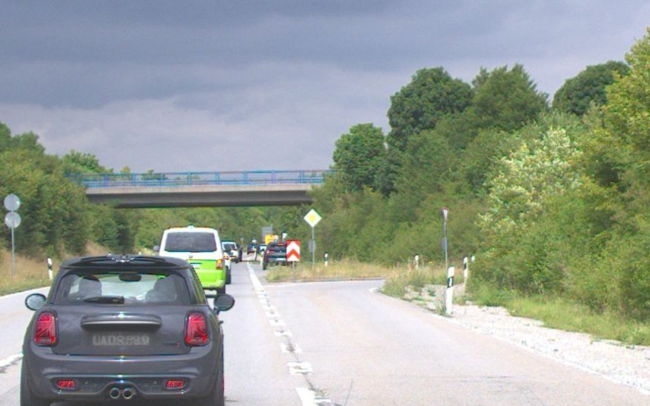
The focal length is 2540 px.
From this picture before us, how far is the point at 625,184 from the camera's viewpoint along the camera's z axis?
2542 inches

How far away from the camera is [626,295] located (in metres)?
53.6

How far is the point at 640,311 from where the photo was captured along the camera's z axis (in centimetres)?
5219

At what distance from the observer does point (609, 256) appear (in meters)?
60.1
